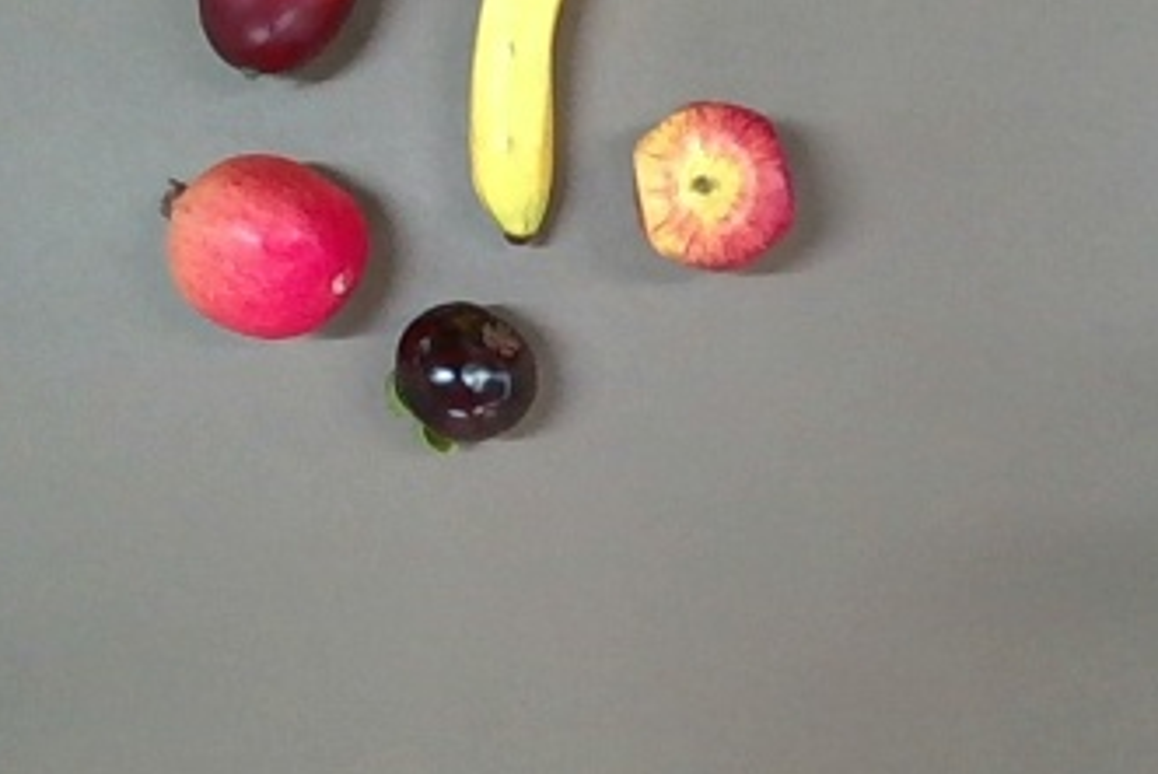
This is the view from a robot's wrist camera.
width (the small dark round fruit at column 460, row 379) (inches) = 2.2
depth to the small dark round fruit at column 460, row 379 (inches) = 22.4
